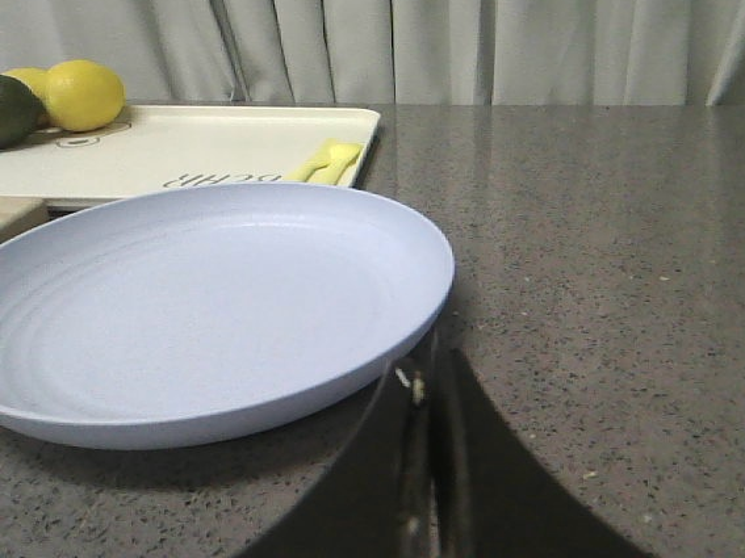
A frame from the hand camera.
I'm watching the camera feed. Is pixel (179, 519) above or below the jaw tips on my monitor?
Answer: Below
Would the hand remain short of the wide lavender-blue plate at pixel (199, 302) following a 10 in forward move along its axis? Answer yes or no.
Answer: No
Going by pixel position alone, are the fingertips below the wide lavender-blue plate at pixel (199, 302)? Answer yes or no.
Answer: Yes
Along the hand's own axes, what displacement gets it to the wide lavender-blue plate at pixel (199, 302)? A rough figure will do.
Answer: Left by 5 in; down by 3 in; forward by 8 in
